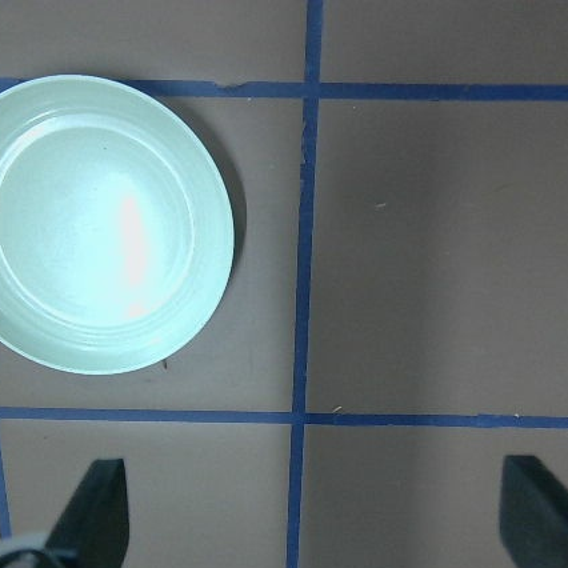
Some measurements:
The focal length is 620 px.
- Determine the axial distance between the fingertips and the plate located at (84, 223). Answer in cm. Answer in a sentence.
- Measured along the approach axis, the fingertips are short of the plate located at (84, 223) by 27.8 centimetres.
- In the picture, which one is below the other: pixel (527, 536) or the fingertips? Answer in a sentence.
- Pixel (527, 536) appears below the fingertips in the picture.
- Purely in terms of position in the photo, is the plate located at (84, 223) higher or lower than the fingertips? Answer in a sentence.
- The plate located at (84, 223) is higher in the photo.
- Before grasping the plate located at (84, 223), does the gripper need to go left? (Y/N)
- Y
